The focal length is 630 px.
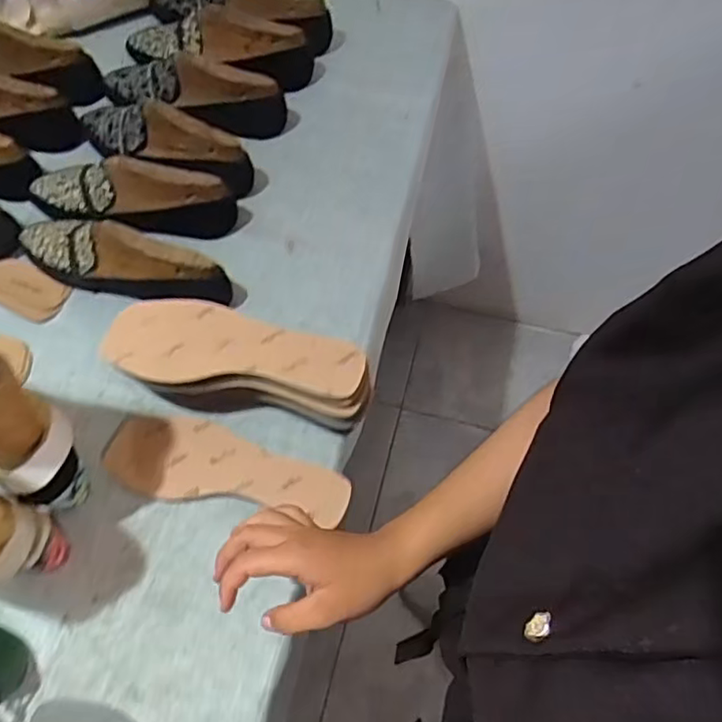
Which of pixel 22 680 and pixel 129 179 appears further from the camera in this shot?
pixel 129 179

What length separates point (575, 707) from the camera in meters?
0.24

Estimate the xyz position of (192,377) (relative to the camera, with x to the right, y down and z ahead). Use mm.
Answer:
(-157, 17, 579)

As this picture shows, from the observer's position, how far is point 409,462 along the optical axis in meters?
1.43

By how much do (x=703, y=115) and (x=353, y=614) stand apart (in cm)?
106.3

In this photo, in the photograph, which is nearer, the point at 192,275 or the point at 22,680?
the point at 22,680

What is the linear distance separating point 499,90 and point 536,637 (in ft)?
2.92

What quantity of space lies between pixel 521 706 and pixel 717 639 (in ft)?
0.32

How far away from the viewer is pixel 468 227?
1.17m

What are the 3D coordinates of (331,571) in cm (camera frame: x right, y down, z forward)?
(-2.0, 14.3, 41.3)

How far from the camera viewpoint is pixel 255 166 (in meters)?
0.78

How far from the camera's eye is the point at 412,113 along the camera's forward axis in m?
0.84

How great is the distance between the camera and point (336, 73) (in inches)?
34.84

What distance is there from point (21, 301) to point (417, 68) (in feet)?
1.91

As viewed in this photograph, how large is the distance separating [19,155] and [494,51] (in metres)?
0.63

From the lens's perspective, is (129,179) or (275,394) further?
(129,179)

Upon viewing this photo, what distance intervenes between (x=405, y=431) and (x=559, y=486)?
1.15 metres

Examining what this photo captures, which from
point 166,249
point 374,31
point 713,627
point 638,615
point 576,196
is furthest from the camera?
point 576,196

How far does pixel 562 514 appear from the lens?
0.29 metres

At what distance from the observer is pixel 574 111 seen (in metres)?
1.06

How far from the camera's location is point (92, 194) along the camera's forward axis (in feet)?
2.35

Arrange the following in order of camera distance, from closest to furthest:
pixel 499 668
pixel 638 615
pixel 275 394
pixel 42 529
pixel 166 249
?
pixel 638 615, pixel 499 668, pixel 42 529, pixel 275 394, pixel 166 249

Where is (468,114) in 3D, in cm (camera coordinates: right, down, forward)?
(15.5, -35.6, 96.3)
